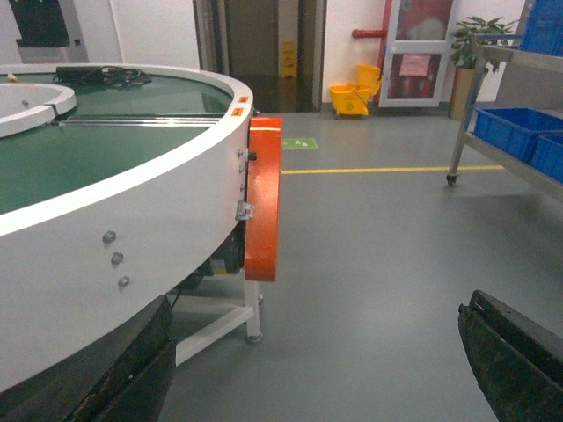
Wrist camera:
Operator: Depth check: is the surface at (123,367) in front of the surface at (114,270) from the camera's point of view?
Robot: Yep
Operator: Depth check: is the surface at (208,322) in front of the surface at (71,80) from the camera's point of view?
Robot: Yep
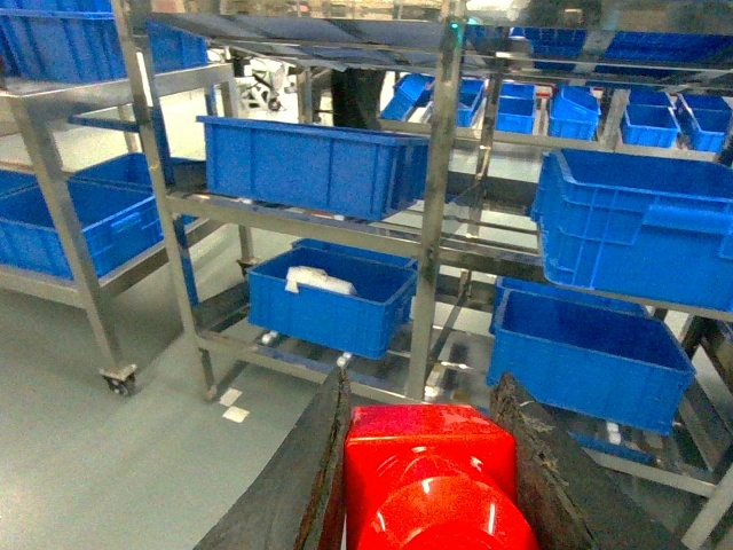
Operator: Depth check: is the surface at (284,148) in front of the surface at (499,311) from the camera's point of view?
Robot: Yep
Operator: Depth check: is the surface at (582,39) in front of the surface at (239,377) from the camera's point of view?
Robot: Yep
